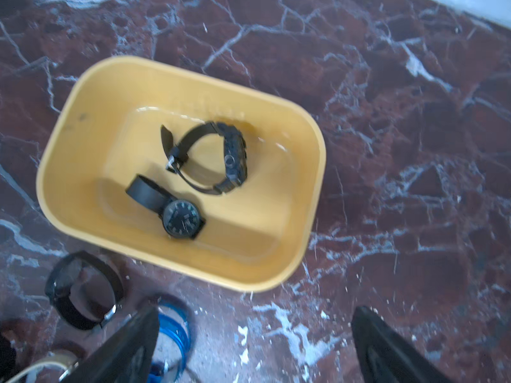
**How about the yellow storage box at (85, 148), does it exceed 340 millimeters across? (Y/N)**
N

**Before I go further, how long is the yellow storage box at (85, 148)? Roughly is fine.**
248 millimeters

